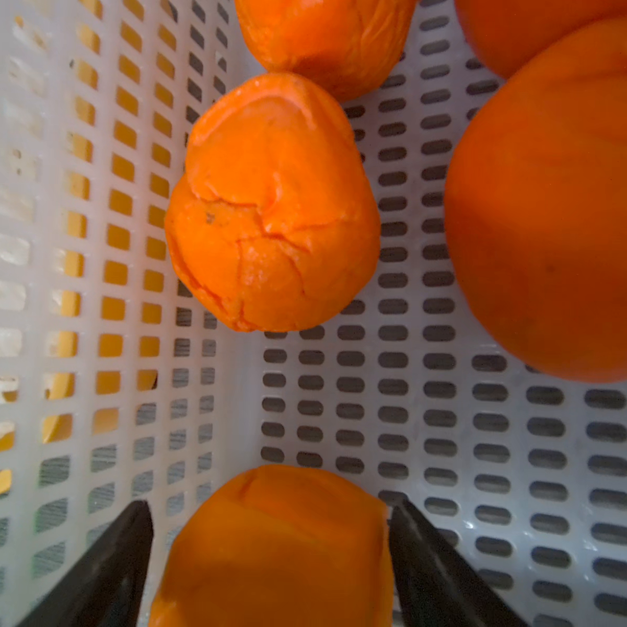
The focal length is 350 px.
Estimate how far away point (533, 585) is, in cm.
11.6
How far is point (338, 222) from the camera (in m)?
0.09
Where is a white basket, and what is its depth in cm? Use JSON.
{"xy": [613, 499], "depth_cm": 11.2}
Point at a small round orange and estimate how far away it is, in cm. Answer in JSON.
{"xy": [337, 42], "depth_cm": 10.8}
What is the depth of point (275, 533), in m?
0.09
